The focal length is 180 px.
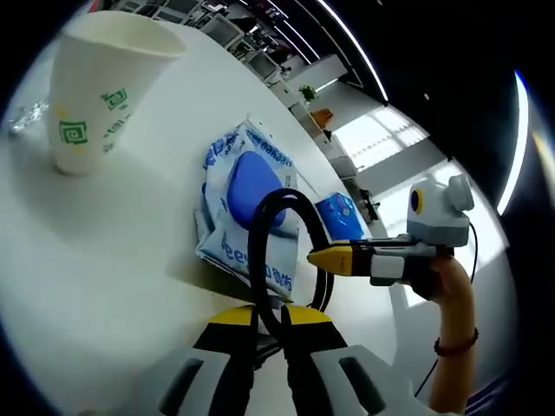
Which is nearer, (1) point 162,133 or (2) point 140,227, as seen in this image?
(2) point 140,227

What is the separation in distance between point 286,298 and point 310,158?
1.695 feet

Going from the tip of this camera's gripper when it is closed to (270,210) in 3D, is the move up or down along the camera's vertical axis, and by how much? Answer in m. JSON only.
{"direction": "up", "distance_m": 0.056}

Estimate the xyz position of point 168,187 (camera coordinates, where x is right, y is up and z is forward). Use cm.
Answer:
(-7.9, 2.3, 11.8)

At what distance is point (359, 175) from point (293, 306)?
11.047 feet

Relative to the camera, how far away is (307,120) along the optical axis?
9.944 ft

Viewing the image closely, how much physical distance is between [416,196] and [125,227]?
0.246m

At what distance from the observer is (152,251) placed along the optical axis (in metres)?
0.091

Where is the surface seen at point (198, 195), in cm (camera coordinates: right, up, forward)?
(-6.4, 1.9, 14.0)

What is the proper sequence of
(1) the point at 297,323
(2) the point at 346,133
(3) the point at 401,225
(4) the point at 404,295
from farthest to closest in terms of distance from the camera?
(2) the point at 346,133, (3) the point at 401,225, (4) the point at 404,295, (1) the point at 297,323

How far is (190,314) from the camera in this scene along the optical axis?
0.093 metres

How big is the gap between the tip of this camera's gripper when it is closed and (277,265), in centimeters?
3.7

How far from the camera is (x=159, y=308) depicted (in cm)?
7.9

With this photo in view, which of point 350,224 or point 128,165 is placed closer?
point 128,165

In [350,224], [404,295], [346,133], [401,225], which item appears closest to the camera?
[350,224]

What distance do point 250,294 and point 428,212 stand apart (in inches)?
7.17

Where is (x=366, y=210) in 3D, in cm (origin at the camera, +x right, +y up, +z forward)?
(120.6, 12.1, 226.2)

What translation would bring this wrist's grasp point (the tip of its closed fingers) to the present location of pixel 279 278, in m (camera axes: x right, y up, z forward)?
(0.005, 0.000, 0.026)

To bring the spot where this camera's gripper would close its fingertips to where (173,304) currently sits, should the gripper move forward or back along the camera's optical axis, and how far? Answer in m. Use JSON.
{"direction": "back", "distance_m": 0.037}

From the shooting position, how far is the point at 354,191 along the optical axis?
2477 mm

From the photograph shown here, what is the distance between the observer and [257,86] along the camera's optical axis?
50.3cm

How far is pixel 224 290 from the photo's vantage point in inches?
4.82

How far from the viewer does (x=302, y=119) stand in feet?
9.998

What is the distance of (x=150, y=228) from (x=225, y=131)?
17.4cm

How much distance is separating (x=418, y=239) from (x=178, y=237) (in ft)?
0.721

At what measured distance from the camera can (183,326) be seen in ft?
0.279
